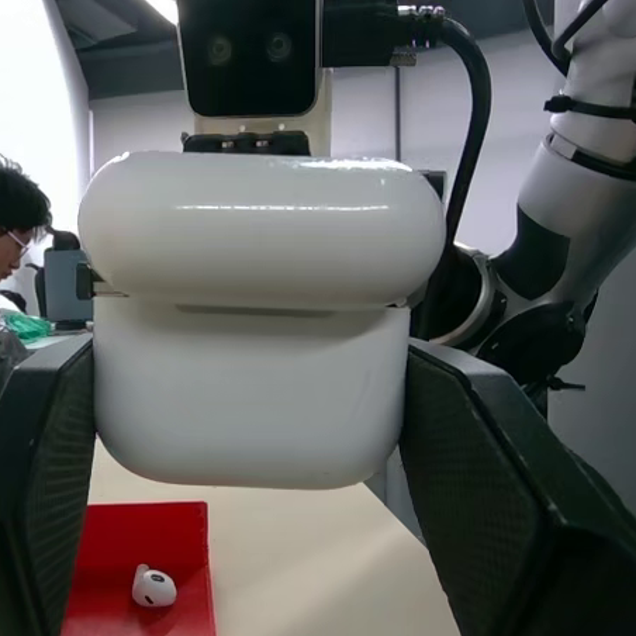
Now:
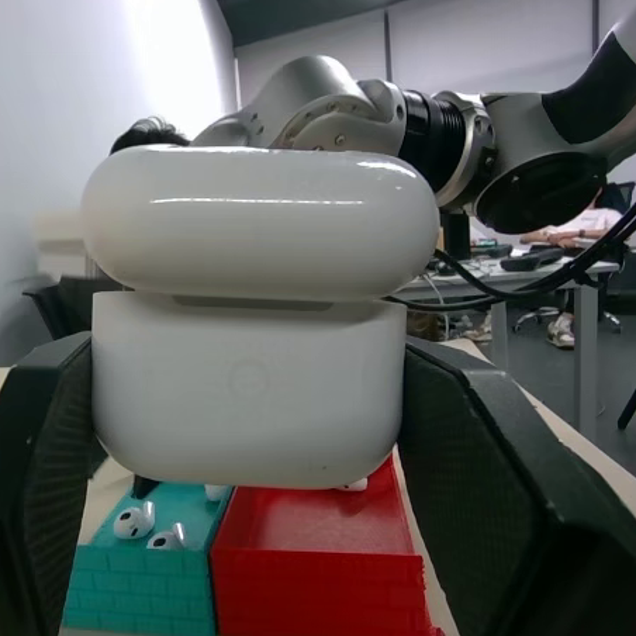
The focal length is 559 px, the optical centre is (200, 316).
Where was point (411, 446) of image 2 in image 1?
on the gripper
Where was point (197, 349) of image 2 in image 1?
moved
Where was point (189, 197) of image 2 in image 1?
moved
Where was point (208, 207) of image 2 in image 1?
moved
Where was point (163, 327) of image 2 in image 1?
moved
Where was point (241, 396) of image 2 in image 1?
moved
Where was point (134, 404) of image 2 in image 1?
moved
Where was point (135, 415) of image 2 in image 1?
moved
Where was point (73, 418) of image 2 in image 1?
on the gripper
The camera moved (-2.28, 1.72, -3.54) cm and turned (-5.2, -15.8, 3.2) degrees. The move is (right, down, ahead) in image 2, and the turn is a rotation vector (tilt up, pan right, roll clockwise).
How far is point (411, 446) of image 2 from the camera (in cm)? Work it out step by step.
Same point in image 1: it moves with the camera, so can't triangulate
Depth by eye ≈ 8.8 cm
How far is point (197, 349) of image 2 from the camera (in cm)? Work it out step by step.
Same point in image 1: it moved, so can't triangulate
Depth by eye ≈ 8.5 cm
